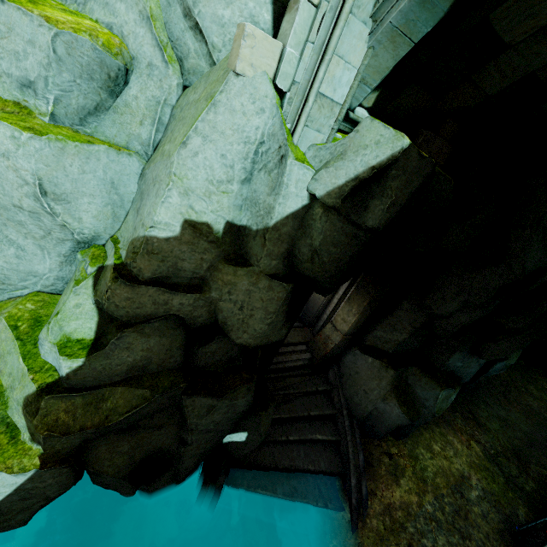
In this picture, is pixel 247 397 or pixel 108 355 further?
pixel 247 397

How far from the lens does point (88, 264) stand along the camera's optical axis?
4.21 metres

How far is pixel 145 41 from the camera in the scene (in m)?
3.84

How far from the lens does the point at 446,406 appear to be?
8.07m

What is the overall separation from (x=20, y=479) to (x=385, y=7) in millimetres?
7598

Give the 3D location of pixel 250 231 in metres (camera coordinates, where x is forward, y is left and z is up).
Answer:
(4.21, 0.35, 0.65)

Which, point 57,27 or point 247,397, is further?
point 247,397

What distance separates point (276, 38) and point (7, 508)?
789cm

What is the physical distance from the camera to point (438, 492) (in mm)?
7793

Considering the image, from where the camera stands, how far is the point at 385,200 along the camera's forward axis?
344 cm

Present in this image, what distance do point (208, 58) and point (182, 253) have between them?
272 cm

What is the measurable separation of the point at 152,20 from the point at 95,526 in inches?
362

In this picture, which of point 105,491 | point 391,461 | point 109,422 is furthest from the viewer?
point 391,461

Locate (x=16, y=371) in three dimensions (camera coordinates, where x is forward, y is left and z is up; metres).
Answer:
(4.09, 3.84, -1.46)

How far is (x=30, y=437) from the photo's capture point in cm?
397

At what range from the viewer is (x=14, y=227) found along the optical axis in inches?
159

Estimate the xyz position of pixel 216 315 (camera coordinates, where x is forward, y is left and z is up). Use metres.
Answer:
(4.68, 0.97, -0.72)

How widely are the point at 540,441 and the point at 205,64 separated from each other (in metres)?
16.4

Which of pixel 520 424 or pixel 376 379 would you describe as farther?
pixel 520 424

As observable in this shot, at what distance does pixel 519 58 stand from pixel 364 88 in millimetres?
2131

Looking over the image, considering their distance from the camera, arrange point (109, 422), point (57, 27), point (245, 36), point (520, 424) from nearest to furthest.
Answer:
point (245, 36) → point (57, 27) → point (109, 422) → point (520, 424)

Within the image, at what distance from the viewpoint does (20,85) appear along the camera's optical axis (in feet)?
11.6

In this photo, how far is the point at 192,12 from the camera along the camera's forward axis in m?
3.51
